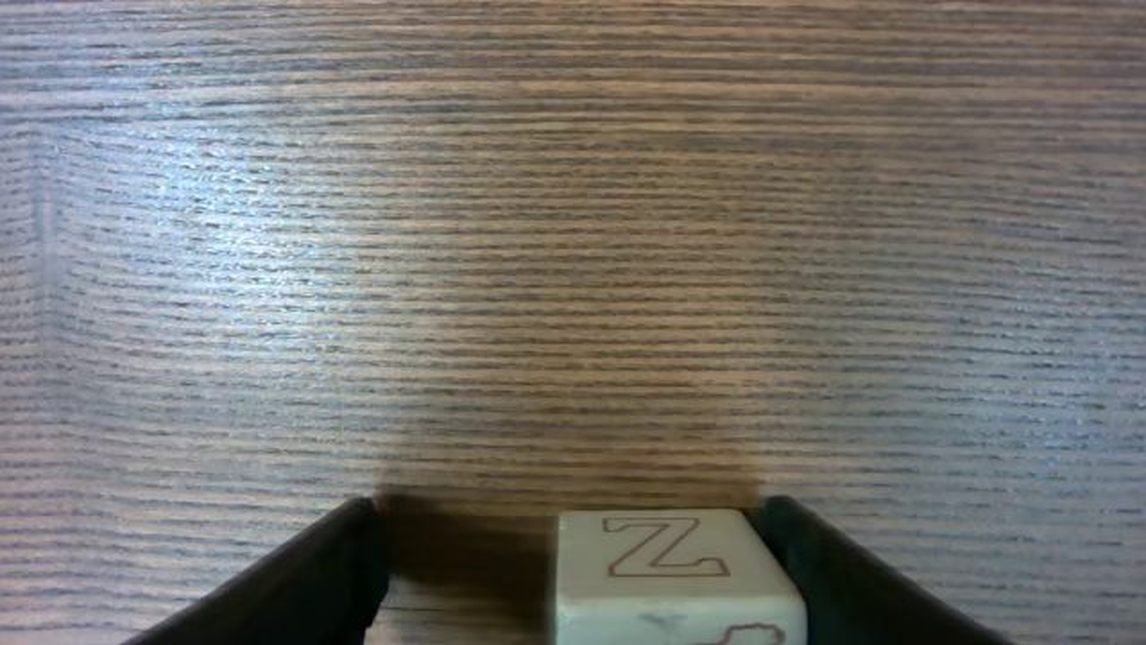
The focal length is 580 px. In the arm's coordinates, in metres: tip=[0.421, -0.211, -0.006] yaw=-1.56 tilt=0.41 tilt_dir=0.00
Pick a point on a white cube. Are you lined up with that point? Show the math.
White cube: at (670, 574)
Where the gripper would land: (569, 529)
Offset right in the image: about 0.013 m
Offset up in the image: about 0.002 m
Image right, in the arm's axes = (cos(yaw), sin(yaw)) = (cos(-1.56), sin(-1.56)) = (0.011, -1.000)
Image up, in the arm's axes = (-sin(yaw), cos(yaw)) = (1.000, 0.011)
Move = offset right * image right + offset up * image up = 0.013 * (0.011, -1.000) + 0.002 * (1.000, 0.011) = (0.002, -0.013) m
Target = tip + move = (0.421, -0.211) + (0.002, -0.013) = (0.423, -0.224) m
Length of the move = sqrt(0.002^2 + (-0.013)^2) = 0.013 m
Lined up (within 0.02 m)? 0.013 < 0.02, so yes
